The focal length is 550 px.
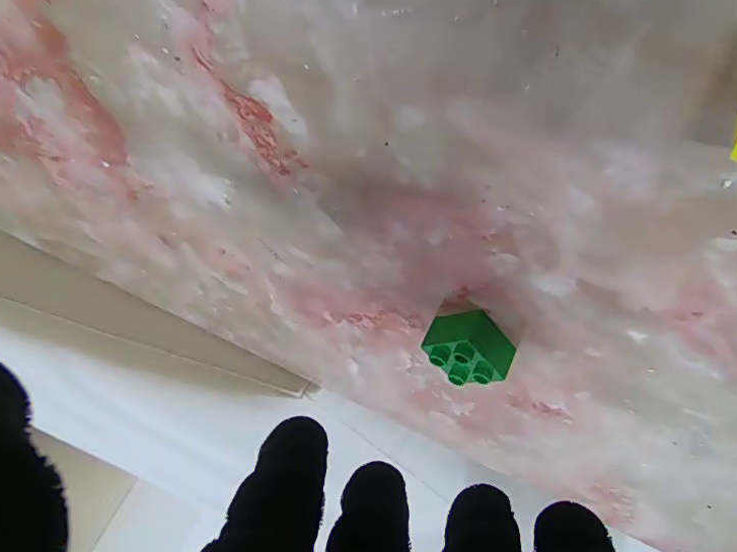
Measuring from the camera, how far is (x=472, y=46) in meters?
0.180

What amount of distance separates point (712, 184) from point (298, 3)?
146mm

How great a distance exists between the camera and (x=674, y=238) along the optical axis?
0.201 m

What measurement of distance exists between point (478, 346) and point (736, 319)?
4.14 inches

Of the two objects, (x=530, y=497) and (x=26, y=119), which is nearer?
(x=26, y=119)

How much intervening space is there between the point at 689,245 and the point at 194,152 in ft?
0.724

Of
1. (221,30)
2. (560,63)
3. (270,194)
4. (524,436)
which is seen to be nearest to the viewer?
(560,63)

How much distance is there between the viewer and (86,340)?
413 millimetres

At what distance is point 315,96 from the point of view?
222 millimetres

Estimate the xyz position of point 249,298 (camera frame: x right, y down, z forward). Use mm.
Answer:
(-80, 15, 370)

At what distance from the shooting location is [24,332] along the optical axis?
406mm

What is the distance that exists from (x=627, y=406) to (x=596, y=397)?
0.048 feet

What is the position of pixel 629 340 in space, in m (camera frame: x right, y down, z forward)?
(0.114, 0.029, 0.250)

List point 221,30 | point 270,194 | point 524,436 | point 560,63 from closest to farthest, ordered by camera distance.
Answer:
point 560,63, point 221,30, point 270,194, point 524,436

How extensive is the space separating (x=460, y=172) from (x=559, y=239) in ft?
0.154

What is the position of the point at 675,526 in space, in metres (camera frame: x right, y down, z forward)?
(0.195, 0.160, 0.353)

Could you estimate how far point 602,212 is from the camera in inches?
8.12

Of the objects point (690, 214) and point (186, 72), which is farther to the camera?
point (186, 72)

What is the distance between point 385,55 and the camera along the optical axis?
0.196m

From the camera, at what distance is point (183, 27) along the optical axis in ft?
0.730

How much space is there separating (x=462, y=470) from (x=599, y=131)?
1.024 feet

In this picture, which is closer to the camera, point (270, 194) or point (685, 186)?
point (685, 186)

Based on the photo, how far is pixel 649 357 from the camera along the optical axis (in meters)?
0.252
